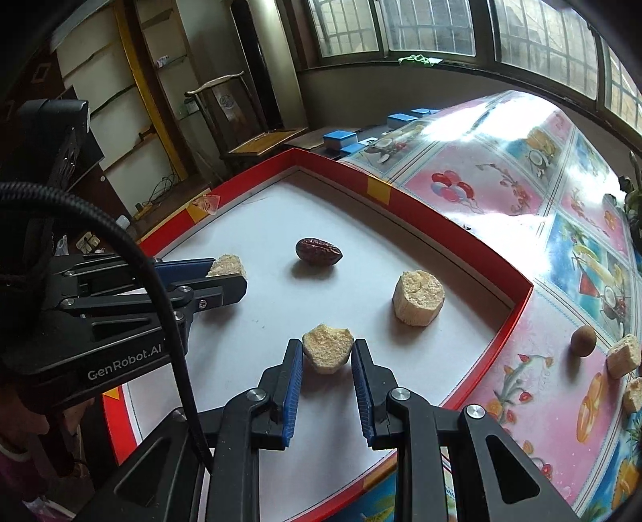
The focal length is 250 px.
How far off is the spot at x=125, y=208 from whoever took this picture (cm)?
roughly 137.7 cm
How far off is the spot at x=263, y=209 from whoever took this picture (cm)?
roughly 22.9 cm
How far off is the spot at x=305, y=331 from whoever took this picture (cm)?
roughly 14.5 cm
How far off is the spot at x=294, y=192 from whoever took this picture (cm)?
roughly 23.6 cm
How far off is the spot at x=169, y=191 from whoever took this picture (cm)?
roughly 159.2 cm
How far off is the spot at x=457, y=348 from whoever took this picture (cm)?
roughly 12.3 cm
